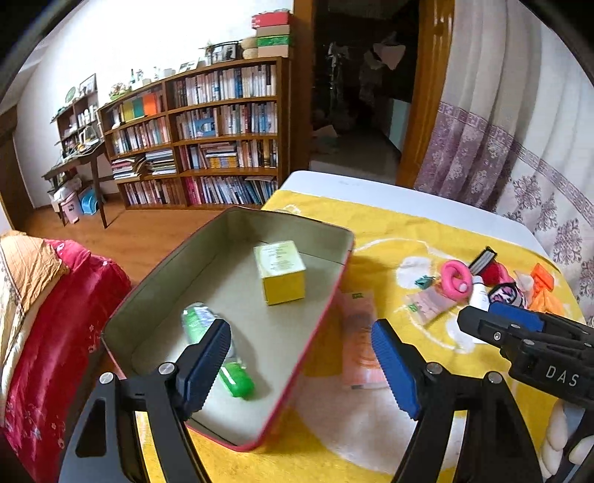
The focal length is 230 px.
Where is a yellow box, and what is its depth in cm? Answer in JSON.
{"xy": [283, 273], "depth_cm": 22.1}
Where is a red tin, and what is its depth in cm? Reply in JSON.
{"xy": [272, 334], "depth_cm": 21.9}
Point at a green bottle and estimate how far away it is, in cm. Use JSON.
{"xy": [229, 375], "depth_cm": 16.4}
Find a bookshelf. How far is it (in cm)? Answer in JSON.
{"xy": [208, 137], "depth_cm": 129.9}
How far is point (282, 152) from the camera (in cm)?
136.2
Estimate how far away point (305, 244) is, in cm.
30.1
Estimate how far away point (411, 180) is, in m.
1.363
